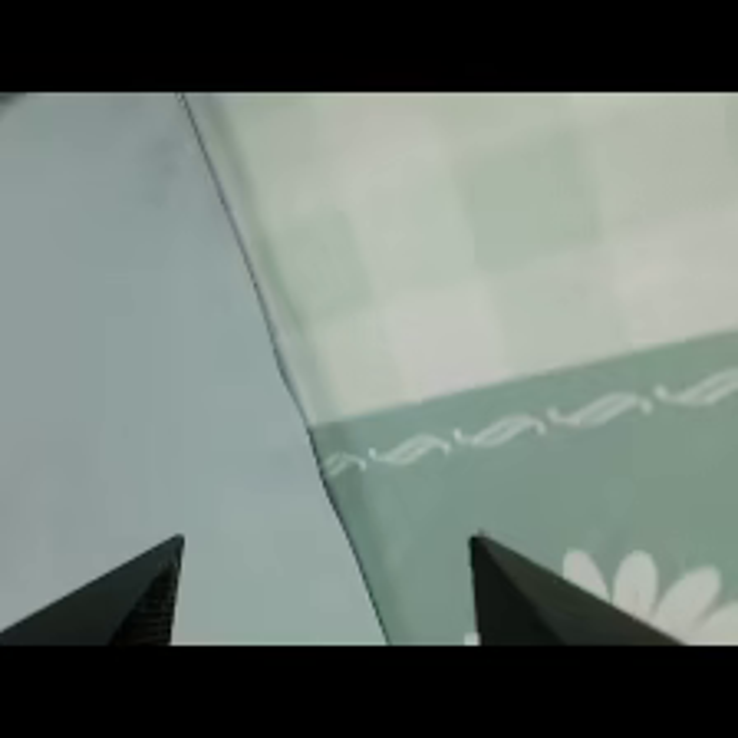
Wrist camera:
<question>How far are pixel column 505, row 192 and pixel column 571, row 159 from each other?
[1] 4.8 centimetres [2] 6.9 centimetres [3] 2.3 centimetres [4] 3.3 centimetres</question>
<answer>[3] 2.3 centimetres</answer>
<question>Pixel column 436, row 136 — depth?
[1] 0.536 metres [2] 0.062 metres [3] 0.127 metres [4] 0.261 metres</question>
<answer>[4] 0.261 metres</answer>
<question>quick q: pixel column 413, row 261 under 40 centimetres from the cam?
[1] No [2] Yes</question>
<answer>[2] Yes</answer>
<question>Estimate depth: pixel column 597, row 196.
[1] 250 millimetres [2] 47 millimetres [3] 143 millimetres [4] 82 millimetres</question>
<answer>[1] 250 millimetres</answer>
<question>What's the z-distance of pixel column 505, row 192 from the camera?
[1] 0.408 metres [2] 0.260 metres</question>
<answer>[2] 0.260 metres</answer>
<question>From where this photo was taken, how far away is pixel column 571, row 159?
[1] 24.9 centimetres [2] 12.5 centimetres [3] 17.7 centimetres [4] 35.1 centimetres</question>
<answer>[1] 24.9 centimetres</answer>
